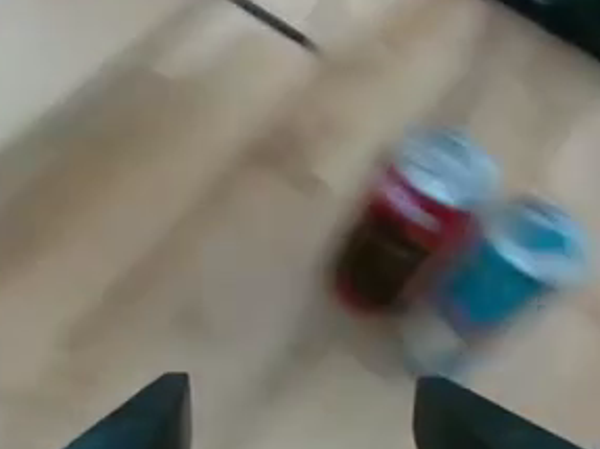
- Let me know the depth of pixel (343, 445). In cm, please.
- Somewhere near 39.8 cm.
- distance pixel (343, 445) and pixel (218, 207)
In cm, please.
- About 18.2 cm apart.
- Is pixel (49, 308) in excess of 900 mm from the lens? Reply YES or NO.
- NO
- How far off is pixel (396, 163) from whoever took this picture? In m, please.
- About 0.375 m.
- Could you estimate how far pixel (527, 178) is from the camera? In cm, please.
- It's 57.3 cm away.
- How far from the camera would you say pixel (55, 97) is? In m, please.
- Its depth is about 0.302 m.
